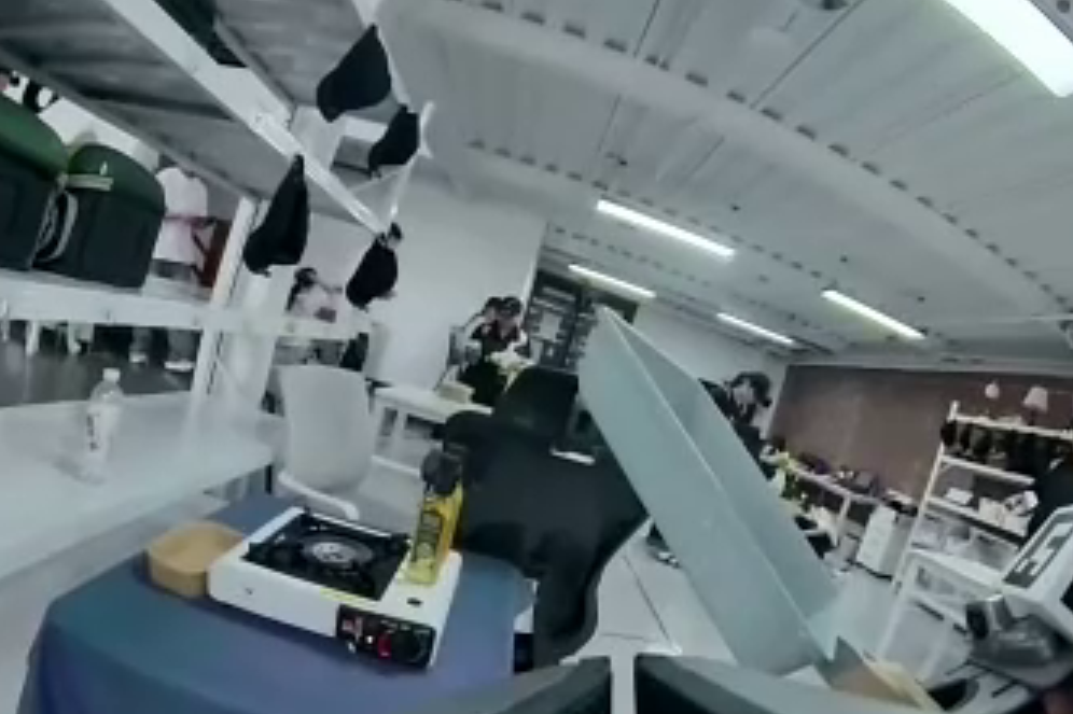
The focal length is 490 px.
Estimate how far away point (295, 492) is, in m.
1.273
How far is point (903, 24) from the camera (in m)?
1.498
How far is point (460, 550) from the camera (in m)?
1.063
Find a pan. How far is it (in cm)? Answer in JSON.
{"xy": [702, 492], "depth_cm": 20.3}
